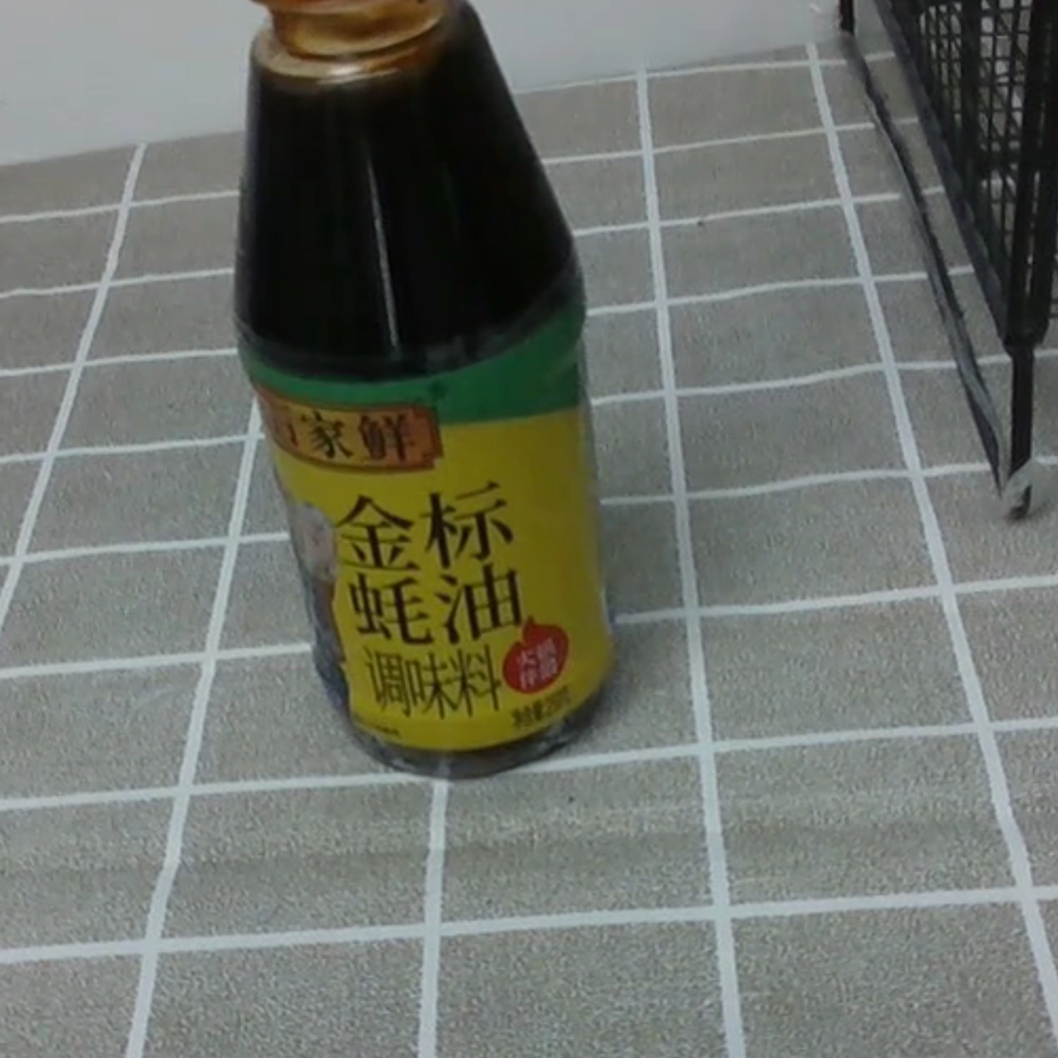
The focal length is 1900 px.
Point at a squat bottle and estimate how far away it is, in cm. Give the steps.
Position in the image: (423, 398)
Endpoints: (252, 386), (581, 358)
Apparent span = sqrt((581 - 252)**2 + (386 - 358)**2) = 330 px
Physical span ~ 5.3 cm
Distance from the camera = focal length * physical span / apparent span = 1900 * 5.3 / 330 = 30.5 cm
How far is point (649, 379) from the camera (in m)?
0.43
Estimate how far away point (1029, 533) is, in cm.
37.4
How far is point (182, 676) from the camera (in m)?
0.38
